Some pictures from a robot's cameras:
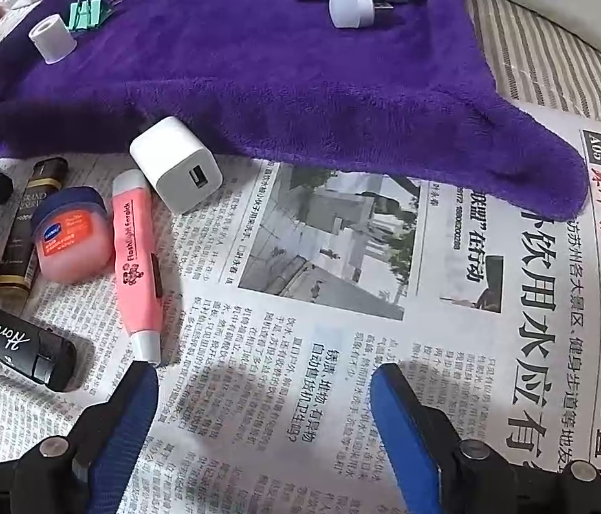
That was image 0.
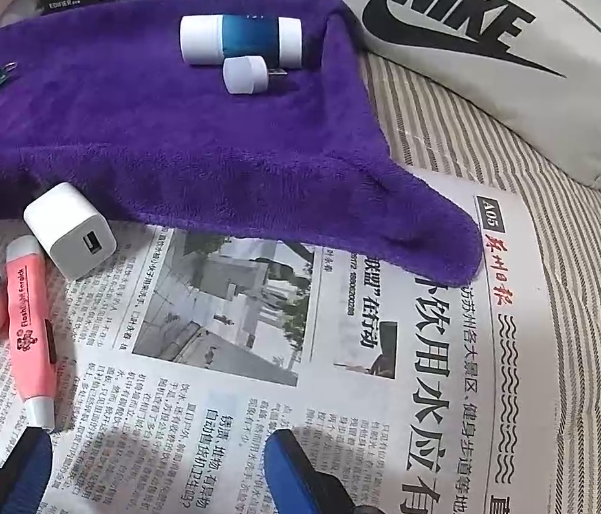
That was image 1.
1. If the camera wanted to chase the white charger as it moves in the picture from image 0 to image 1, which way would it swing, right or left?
left
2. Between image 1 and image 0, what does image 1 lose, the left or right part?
left
